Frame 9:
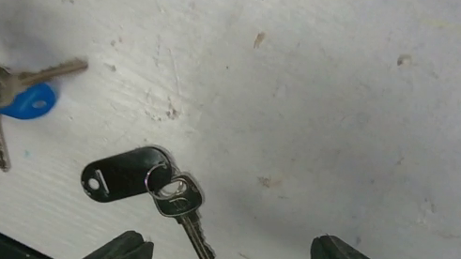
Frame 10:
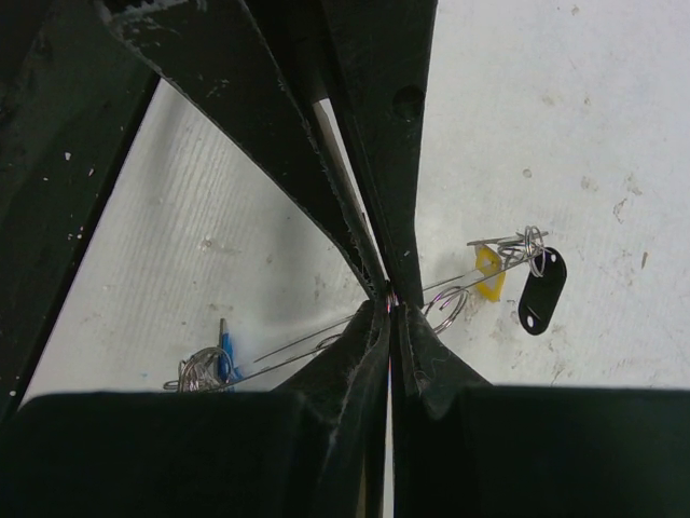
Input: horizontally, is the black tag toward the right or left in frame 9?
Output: left
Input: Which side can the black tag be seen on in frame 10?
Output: right
